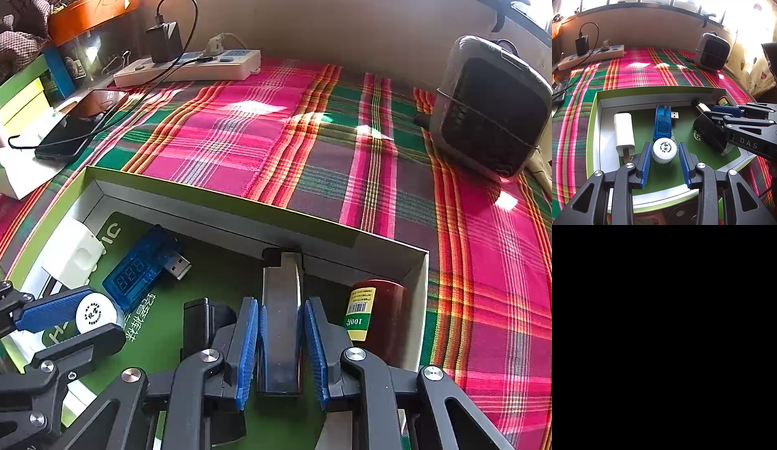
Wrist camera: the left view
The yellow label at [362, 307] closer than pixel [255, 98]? Yes.
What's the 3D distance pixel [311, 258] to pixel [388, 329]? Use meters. 0.061 m.
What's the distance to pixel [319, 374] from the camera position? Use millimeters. 73 mm.
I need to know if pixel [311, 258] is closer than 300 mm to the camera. Yes.
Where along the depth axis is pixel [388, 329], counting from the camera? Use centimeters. 9.5 cm.
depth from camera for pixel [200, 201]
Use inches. 5.7 in.
